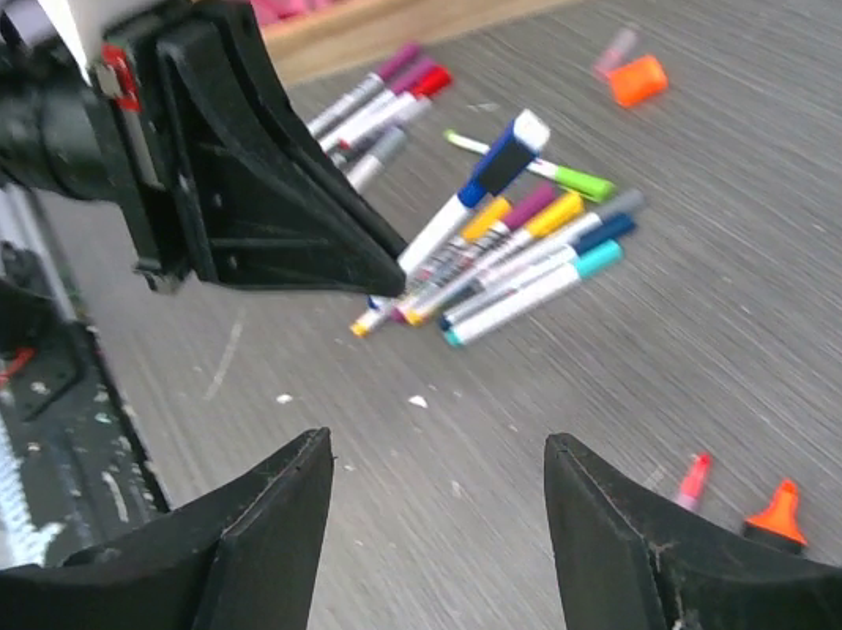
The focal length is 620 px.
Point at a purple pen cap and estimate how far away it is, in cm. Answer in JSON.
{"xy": [546, 191], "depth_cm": 41.8}
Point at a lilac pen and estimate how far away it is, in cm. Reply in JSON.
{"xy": [385, 73], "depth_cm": 52.2}
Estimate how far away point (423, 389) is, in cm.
40.9
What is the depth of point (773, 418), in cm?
32.6
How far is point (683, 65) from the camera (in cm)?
42.6
